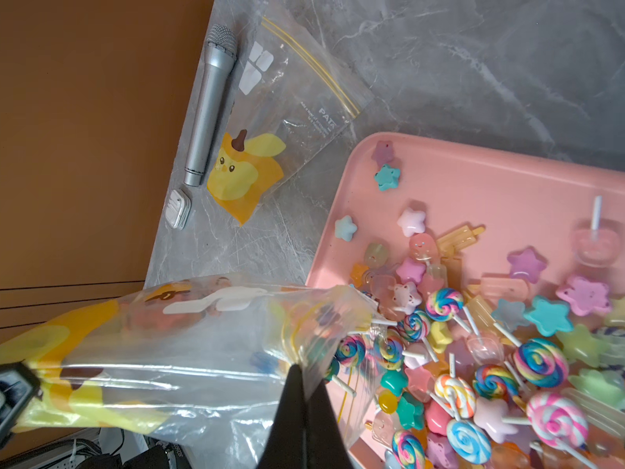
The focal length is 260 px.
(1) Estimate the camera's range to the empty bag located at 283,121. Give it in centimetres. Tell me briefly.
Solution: The empty bag located at 283,121 sits about 29 cm away.
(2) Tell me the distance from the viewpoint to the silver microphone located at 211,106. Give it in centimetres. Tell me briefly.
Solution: The silver microphone located at 211,106 sits about 41 cm away.
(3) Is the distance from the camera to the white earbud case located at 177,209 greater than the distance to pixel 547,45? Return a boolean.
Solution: true
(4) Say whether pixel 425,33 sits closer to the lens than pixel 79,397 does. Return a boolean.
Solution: false
